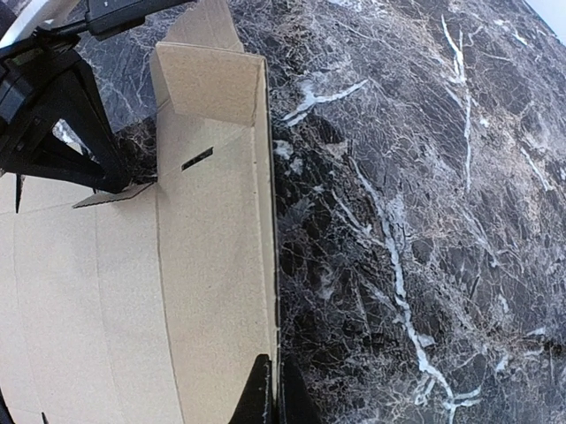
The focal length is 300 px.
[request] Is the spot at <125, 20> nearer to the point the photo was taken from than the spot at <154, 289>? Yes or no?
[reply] Yes.
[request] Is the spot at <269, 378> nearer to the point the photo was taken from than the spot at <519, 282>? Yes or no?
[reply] Yes.
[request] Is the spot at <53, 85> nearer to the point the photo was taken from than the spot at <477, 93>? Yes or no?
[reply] Yes.
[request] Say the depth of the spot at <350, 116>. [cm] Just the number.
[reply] 19.5
